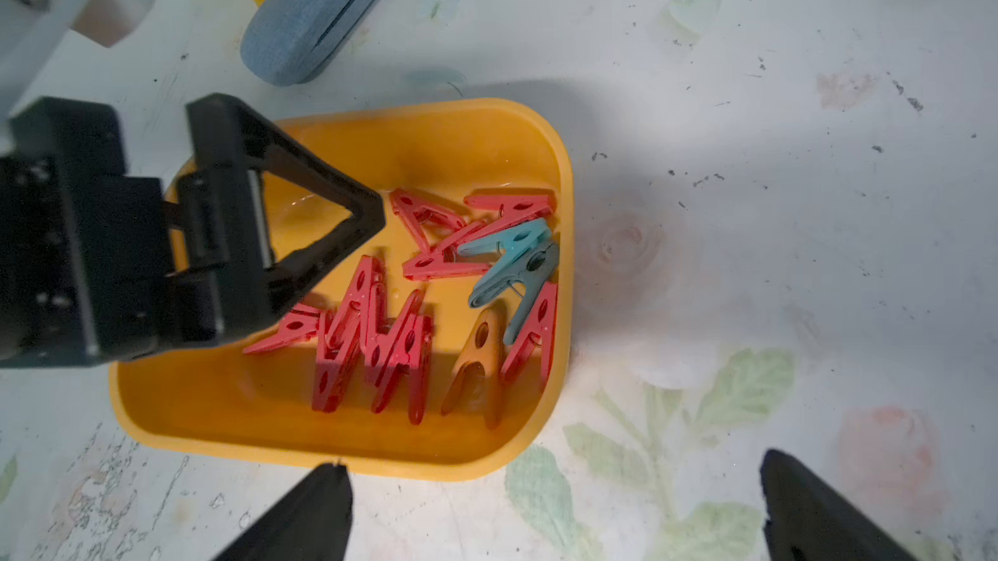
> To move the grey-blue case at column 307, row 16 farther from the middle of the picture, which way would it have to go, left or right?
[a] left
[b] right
a
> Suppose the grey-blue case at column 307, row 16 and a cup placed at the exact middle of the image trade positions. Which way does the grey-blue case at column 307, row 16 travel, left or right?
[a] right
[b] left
a
